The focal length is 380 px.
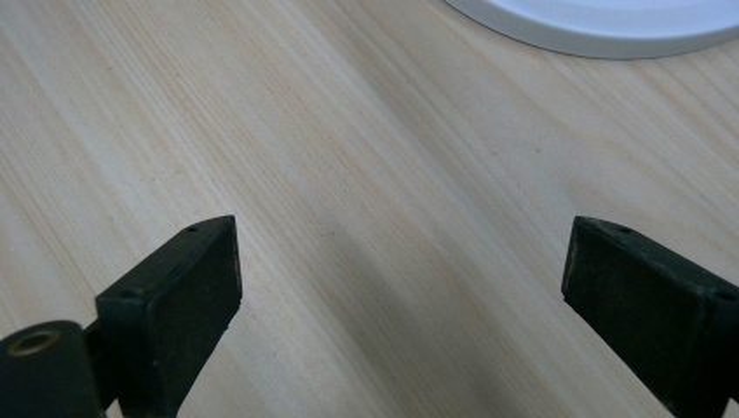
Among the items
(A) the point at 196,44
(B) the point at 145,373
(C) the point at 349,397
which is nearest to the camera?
(B) the point at 145,373

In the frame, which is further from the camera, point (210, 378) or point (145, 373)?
point (210, 378)

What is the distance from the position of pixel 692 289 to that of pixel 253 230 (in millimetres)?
125

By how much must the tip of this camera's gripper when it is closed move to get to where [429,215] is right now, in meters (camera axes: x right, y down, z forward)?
(0.013, -0.004, 0.027)

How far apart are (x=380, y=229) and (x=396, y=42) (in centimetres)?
7.4

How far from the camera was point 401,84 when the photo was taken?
0.480 ft

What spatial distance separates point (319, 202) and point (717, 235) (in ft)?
0.467

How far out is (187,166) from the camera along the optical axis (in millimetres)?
145

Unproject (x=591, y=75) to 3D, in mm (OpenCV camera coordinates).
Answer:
(85, -51, 143)

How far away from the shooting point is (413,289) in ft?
0.444

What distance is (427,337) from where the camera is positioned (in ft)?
0.436

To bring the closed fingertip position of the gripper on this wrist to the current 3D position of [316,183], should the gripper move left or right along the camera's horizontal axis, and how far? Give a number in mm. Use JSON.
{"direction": "left", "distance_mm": 28}

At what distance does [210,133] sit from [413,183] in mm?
81

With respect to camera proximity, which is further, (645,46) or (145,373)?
(645,46)

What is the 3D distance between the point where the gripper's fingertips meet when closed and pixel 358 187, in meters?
0.035

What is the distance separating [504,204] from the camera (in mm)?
138

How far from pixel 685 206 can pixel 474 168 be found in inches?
3.00

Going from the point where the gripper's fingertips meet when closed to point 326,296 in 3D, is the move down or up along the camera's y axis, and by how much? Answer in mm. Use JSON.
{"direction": "down", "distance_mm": 25}

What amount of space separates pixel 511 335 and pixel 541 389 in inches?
0.79

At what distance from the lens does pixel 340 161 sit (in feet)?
0.470

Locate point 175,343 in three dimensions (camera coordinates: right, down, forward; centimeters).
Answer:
(-3.4, 2.4, 6.5)

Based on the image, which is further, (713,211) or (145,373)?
(713,211)

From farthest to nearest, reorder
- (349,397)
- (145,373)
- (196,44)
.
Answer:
(196,44)
(349,397)
(145,373)

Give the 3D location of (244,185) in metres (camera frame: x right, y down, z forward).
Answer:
(-0.047, -0.009, 0.144)

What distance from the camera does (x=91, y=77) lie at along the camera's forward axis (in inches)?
6.00

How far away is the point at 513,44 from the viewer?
14.6 centimetres

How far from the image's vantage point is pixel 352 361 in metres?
0.133
